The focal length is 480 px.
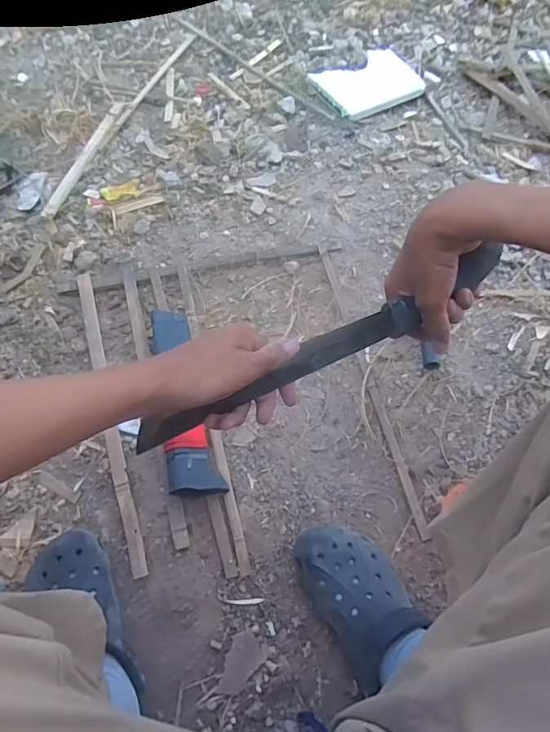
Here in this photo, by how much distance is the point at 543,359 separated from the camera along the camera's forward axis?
0.79m

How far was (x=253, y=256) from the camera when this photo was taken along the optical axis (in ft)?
2.80

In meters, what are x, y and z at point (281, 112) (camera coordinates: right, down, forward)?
(0.013, -0.553, 1.035)

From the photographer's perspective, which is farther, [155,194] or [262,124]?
[262,124]

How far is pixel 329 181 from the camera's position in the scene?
0.97 metres

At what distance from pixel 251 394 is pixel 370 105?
0.89 metres

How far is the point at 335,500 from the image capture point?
68.4cm

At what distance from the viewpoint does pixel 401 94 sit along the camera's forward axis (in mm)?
1079

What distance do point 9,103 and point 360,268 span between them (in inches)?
31.65

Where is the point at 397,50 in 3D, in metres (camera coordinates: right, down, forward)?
(0.299, -0.769, 1.160)

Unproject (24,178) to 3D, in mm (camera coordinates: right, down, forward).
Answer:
(-478, -358, 907)

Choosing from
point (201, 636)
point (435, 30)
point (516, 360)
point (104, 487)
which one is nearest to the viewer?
point (201, 636)

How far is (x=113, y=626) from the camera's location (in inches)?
21.57

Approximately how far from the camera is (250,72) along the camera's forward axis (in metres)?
1.09

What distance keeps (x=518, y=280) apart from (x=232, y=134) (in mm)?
642

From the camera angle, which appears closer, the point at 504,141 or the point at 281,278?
the point at 281,278

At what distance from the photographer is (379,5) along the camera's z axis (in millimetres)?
1217

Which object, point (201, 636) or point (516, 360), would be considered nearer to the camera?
point (201, 636)

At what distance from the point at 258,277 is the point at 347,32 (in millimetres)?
756

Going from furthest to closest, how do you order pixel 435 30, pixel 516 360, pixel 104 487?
pixel 435 30 → pixel 516 360 → pixel 104 487

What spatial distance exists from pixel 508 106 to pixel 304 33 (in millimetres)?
509

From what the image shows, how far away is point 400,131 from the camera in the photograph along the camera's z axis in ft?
3.42

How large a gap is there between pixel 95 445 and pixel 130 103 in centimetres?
75.7
